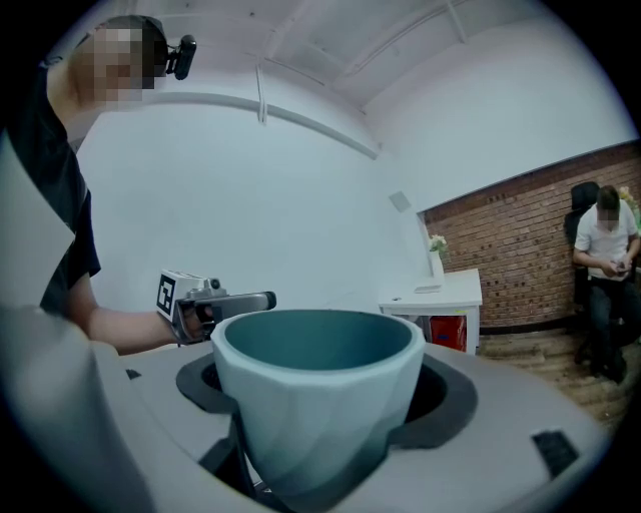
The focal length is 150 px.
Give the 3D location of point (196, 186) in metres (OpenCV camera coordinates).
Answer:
(-0.514, -0.294, 0.487)

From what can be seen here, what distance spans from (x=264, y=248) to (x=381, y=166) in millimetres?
1452

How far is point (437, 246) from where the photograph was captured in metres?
1.081

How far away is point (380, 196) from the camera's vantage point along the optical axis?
1.249 m

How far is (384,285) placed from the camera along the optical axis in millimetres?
1047

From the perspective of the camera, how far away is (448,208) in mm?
1173

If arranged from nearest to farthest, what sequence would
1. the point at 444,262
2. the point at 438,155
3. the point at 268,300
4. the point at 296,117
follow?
1. the point at 268,300
2. the point at 296,117
3. the point at 438,155
4. the point at 444,262

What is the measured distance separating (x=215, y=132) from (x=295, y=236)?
0.697m

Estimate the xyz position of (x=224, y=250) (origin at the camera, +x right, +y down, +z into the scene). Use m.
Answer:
(-0.375, -0.026, 0.532)

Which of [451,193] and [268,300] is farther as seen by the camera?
[451,193]

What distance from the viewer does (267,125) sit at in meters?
0.720

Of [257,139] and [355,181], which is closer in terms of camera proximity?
[257,139]

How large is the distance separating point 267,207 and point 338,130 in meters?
0.944

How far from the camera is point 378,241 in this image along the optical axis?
1094 mm

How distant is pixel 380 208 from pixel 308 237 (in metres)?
0.790

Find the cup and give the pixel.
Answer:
(312, 415)

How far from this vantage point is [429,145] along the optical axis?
1.070m

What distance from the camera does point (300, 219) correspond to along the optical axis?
0.750m
